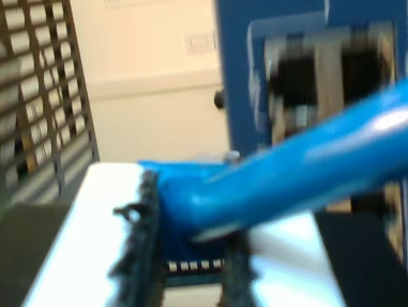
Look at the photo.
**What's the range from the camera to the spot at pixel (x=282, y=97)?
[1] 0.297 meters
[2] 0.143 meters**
2

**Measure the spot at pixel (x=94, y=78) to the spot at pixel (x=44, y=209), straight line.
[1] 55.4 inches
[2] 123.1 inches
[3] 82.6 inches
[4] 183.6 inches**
3

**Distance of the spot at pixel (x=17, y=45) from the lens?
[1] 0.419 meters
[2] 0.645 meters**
1

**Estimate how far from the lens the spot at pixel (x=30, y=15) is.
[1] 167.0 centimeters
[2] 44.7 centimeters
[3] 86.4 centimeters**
2

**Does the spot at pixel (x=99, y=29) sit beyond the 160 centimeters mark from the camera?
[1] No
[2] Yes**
2

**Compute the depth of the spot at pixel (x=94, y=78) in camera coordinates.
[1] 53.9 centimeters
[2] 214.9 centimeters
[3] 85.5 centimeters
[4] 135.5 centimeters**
2

